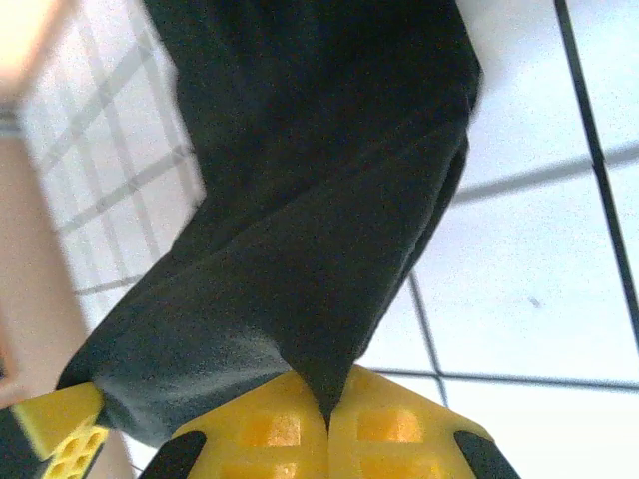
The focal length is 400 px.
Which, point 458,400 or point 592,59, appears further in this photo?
point 458,400

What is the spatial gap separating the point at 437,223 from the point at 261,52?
0.151 m

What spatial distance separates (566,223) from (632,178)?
0.029 metres

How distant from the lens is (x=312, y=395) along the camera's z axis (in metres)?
0.075

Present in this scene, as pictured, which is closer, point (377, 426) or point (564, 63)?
point (377, 426)

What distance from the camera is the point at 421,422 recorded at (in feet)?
0.214

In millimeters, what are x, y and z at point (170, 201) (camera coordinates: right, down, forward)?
(-144, -41, 381)

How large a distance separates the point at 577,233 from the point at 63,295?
73.5 centimetres

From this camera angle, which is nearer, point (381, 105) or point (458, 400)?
point (381, 105)

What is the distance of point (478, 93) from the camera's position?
18.3cm

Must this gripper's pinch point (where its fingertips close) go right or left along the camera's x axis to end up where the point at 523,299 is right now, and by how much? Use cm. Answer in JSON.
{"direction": "right", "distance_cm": 9.8}

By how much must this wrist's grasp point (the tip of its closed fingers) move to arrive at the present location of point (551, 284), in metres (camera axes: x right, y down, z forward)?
(0.106, -0.015, 0.088)

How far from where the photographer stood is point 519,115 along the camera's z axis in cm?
17.4

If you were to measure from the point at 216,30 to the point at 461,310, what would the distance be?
9.33 inches

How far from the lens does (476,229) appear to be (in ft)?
0.649

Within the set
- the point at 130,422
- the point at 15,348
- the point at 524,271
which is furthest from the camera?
the point at 15,348

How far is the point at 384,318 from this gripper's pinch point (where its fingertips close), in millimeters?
160

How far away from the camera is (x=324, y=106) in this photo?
22.8 centimetres

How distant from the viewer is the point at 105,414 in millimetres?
226

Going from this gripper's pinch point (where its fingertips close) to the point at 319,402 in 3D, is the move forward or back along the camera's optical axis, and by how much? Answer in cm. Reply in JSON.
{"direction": "back", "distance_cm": 2.1}

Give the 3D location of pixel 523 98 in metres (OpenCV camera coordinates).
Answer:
(0.090, -0.064, 0.172)

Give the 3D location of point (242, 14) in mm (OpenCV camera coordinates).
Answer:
(-48, -144, 246)

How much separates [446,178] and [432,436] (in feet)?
0.520

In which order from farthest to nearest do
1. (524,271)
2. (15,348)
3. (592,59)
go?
(15,348), (524,271), (592,59)

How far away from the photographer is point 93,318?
609mm

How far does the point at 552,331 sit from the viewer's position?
0.609 feet

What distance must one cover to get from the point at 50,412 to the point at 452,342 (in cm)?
22.1
